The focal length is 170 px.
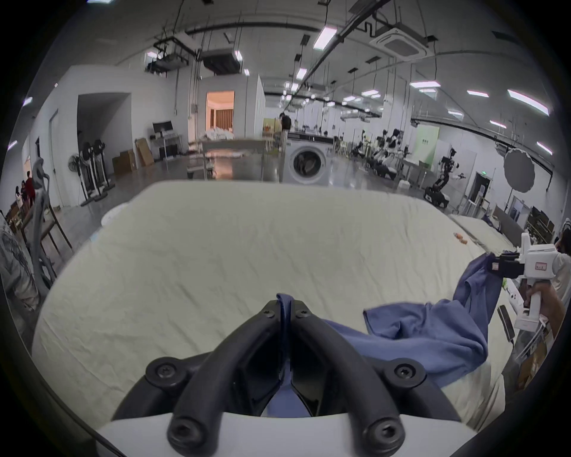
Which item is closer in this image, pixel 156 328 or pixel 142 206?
pixel 156 328

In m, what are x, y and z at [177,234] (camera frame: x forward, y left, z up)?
(0.443, 0.326, -0.017)

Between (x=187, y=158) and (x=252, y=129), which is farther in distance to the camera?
(x=252, y=129)

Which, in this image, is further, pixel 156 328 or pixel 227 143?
pixel 227 143

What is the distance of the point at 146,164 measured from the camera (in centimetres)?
362.4

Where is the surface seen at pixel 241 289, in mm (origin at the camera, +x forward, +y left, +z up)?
(328, 93, -127)

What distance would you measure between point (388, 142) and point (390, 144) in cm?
18.5

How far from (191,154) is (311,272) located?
21.396ft

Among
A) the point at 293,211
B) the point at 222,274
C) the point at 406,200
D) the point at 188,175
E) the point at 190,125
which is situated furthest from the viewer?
the point at 190,125

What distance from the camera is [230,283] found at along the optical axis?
337 millimetres

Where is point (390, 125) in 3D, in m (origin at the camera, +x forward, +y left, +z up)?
(5.143, -4.227, 4.201)

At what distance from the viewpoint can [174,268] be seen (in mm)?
338

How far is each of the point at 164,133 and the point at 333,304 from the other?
20.521ft

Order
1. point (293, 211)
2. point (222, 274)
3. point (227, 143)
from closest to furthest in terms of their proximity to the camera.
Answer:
1. point (222, 274)
2. point (293, 211)
3. point (227, 143)

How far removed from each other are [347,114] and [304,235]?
840.9 centimetres

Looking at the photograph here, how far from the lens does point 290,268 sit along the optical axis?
1.297 ft

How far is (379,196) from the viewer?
36.50 inches

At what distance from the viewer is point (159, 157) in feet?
13.904

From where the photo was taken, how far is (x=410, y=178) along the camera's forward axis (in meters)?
4.875

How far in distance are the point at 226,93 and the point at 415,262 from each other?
24.495ft

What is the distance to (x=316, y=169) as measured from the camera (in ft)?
6.822

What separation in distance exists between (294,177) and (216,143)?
1.037 metres

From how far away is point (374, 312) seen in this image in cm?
30.2
